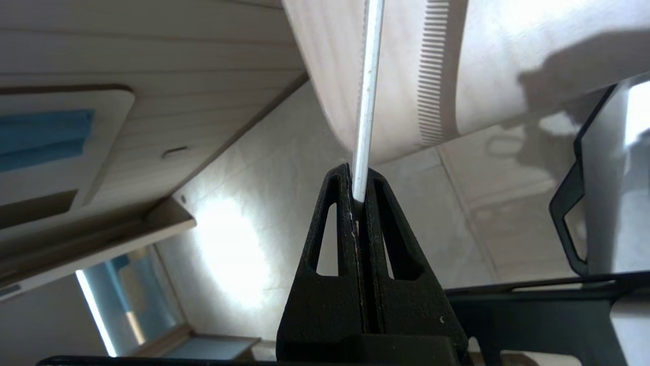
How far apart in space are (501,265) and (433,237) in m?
0.213

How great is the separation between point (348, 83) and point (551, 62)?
10.1 centimetres

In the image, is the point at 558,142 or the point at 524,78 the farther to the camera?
the point at 558,142

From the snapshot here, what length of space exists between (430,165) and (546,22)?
911mm

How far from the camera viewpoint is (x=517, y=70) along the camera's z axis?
0.458 feet

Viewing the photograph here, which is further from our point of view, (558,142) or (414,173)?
(414,173)

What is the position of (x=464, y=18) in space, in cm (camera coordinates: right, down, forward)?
(5.9, -7.2, 14.0)

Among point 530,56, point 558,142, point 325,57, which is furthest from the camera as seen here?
point 558,142

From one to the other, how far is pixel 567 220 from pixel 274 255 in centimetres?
137.0

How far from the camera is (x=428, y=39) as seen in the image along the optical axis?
0.152 meters

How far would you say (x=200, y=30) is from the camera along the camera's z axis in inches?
27.44

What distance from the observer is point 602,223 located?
556mm

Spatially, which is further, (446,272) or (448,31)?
(446,272)

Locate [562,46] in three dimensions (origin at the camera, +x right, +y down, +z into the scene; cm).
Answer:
(9.2, -5.5, 12.7)

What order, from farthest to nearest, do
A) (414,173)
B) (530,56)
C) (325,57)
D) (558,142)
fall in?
1. (414,173)
2. (558,142)
3. (325,57)
4. (530,56)

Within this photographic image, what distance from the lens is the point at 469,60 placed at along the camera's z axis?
0.144 m

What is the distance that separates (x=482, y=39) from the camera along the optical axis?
5.43 inches

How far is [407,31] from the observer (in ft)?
0.517

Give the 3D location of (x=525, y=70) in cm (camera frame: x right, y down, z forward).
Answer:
(8.4, -5.0, 13.8)

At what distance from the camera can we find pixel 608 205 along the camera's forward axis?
0.542m

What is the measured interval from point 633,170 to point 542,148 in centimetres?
30.6

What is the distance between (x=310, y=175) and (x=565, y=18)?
1.268m

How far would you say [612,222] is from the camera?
545 millimetres
